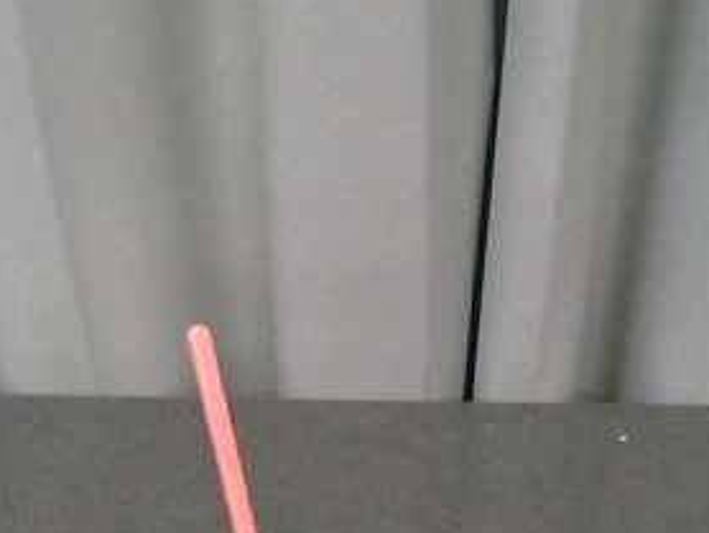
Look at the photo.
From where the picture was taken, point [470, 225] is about 63.5 cm away.
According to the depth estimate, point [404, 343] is 64.4 cm from the camera.
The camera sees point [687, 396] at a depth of 67.0 cm.
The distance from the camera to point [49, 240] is 61.5 cm.
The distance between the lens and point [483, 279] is 64.6 cm.
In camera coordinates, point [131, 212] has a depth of 61.6 cm.
